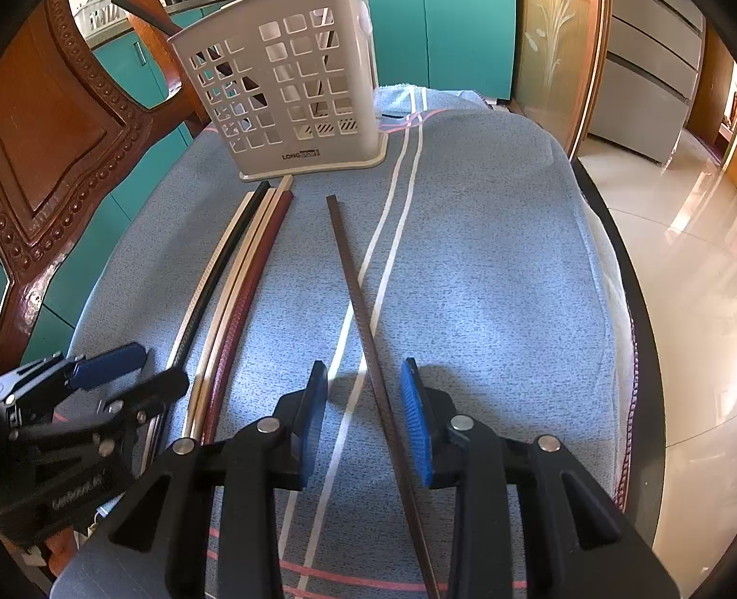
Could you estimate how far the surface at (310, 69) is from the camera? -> around 145 millimetres
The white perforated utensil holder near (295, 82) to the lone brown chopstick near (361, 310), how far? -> around 158 millimetres
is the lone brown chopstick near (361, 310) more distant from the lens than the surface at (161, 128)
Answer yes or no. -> no
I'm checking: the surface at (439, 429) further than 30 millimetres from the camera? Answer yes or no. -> yes
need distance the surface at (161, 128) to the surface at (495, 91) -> around 1522 millimetres
